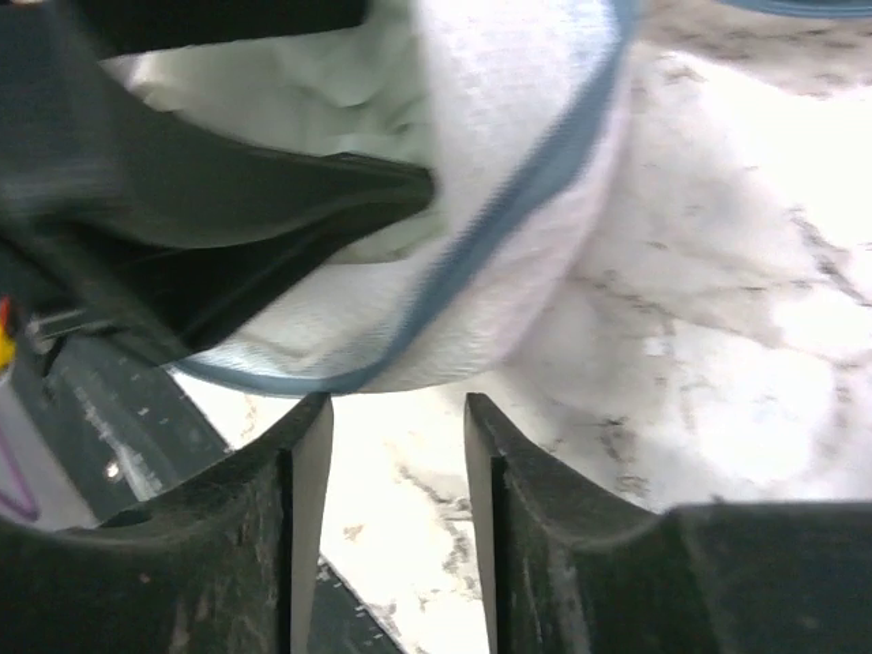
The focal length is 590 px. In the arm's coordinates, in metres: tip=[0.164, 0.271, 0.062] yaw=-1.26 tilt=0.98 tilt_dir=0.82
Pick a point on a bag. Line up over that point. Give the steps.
Bag: pixel (304, 98)
Where the gripper would land: (493, 378)
Offset right in the image ~ -0.045 m
Offset up in the image ~ 0.088 m
Image right, in the arm's axes = (cos(yaw), sin(yaw)) = (cos(-1.26), sin(-1.26)) = (0.306, -0.952)
Image up, in the arm's axes = (-sin(yaw), cos(yaw)) = (0.952, 0.306)
Move = offset right * image right + offset up * image up = -0.045 * (0.306, -0.952) + 0.088 * (0.952, 0.306) = (0.070, 0.070) m
Goal = tip + move = (0.164, 0.271) + (0.070, 0.070) = (0.234, 0.341) m
Distance to move = sqrt(0.070**2 + 0.070**2) = 0.099 m
Lined up before moving (within 0.02 m)? 0.099 >= 0.02, so no
